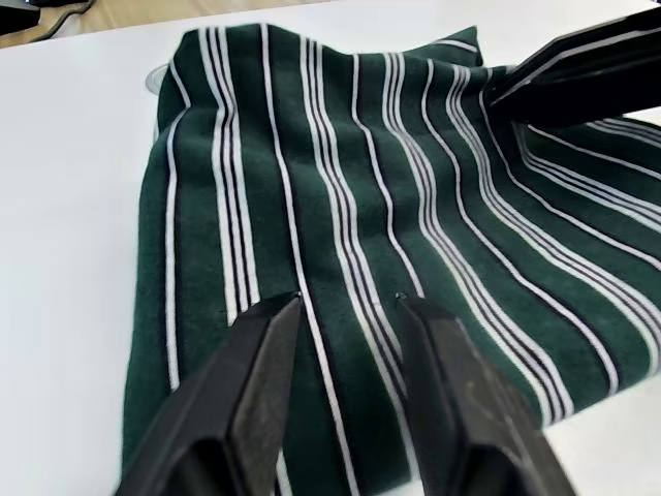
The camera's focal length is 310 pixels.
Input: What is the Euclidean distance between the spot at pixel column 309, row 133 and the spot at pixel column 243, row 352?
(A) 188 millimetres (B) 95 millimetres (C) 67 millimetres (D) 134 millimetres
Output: B
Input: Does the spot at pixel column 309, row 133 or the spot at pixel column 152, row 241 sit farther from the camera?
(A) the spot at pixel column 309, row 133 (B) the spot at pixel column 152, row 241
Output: A
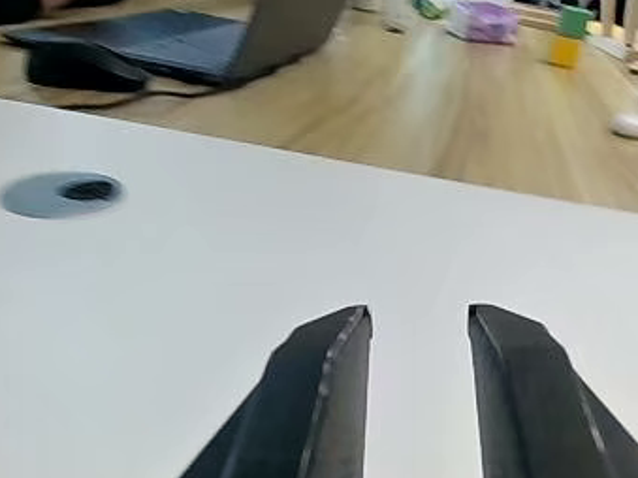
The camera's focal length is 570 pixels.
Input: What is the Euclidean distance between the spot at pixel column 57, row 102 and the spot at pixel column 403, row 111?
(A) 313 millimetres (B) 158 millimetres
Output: A
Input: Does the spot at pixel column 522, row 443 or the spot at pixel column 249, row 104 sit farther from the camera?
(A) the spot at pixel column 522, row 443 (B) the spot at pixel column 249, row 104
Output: B
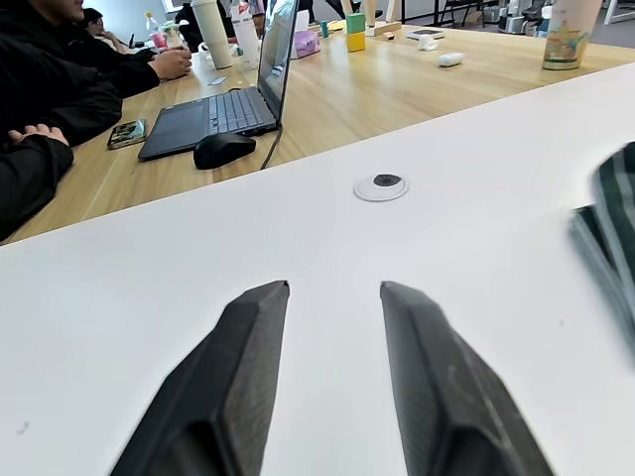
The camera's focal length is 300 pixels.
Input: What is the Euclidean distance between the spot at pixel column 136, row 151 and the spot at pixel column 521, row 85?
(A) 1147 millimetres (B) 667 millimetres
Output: B
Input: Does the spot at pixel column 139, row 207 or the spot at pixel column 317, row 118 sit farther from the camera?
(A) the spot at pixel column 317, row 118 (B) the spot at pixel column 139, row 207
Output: A
